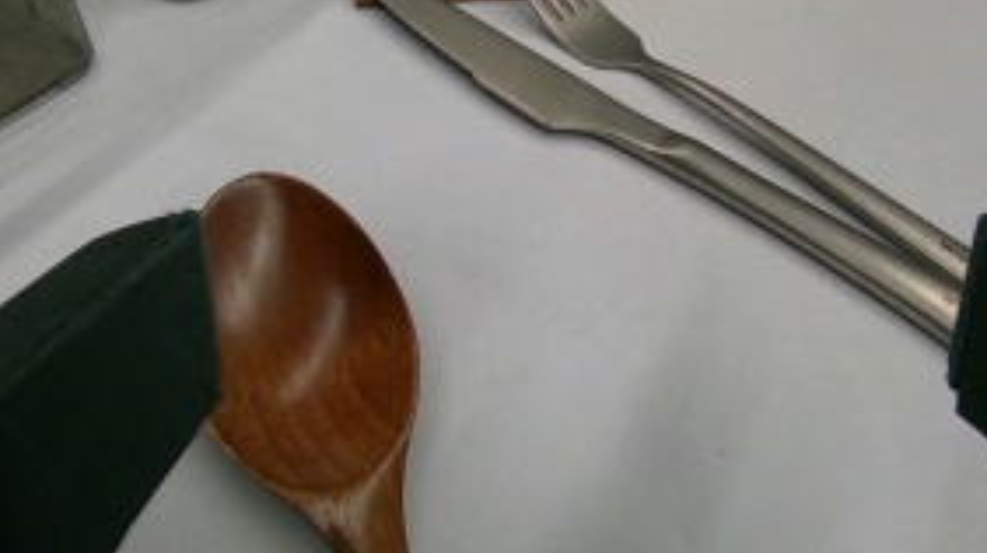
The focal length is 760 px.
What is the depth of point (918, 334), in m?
0.173
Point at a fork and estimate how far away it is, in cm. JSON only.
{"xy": [589, 33], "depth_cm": 22.9}
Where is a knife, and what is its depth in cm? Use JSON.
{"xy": [523, 78], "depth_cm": 20.9}
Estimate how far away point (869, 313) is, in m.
0.176
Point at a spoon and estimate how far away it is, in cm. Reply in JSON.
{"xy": [309, 421], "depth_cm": 13.7}
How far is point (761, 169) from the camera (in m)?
0.202
